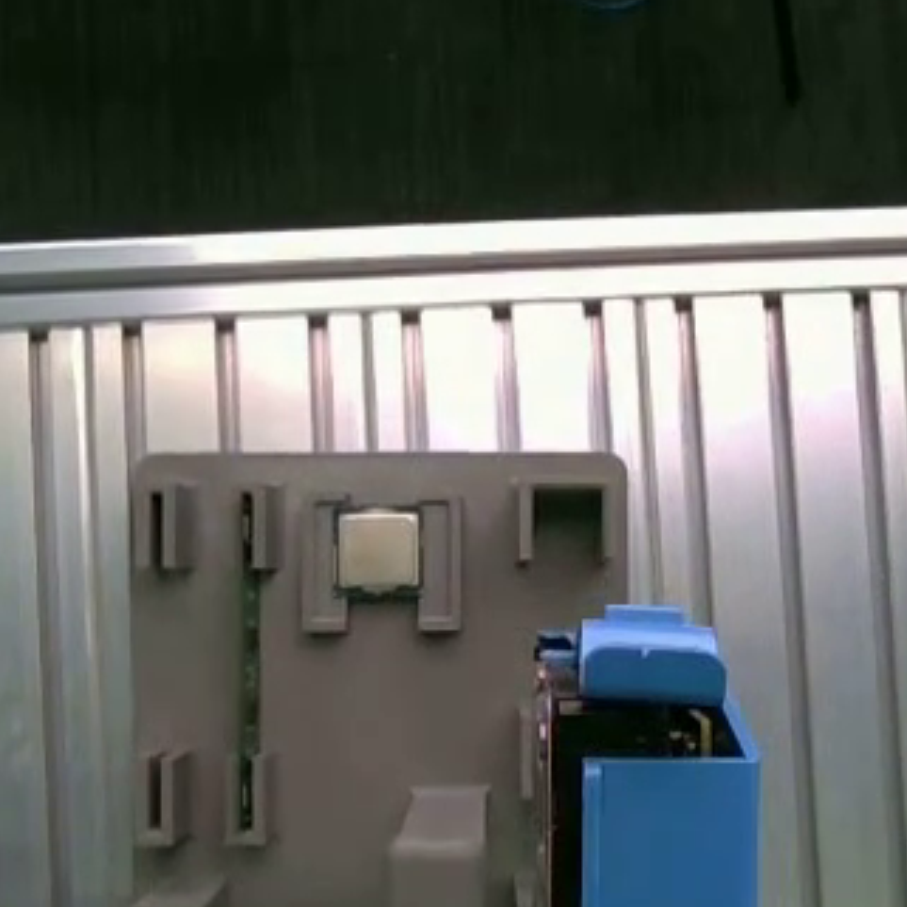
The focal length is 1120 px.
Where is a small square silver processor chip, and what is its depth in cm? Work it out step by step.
Position in the image: (382, 552)
Opposite edges: (378, 510), (378, 594)
Apparent size = 594 − 510 = 84 px
Real size ≈ 3.4 cm
Distance = focal length × real size ÷ apparent size = 1120 × 3.4 ÷ 84 = 45.3 cm
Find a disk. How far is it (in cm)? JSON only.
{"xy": [665, 834], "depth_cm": 12.3}
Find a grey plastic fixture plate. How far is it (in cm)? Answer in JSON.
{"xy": [377, 710], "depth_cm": 46.1}
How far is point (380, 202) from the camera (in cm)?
129.3
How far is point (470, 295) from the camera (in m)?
0.479
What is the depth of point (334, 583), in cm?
45.5
